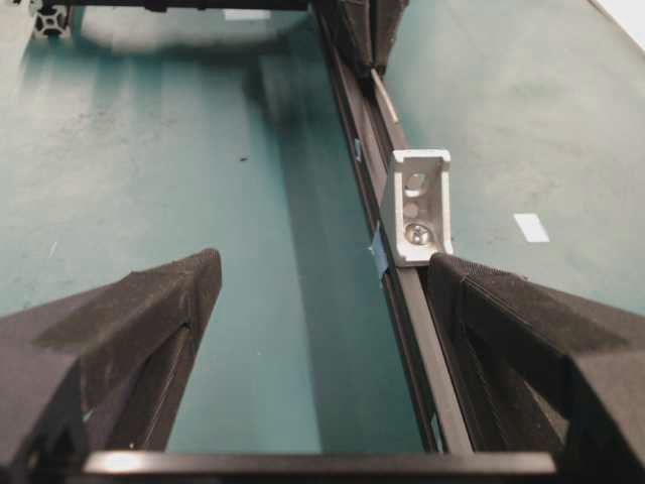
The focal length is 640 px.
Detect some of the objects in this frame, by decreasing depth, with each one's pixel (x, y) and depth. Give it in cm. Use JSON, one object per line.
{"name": "black aluminum extrusion bar", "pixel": [371, 134], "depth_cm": 26.4}
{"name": "silver metal corner bracket", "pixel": [414, 208], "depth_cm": 22.6}
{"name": "metal screw", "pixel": [416, 234], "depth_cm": 21.8}

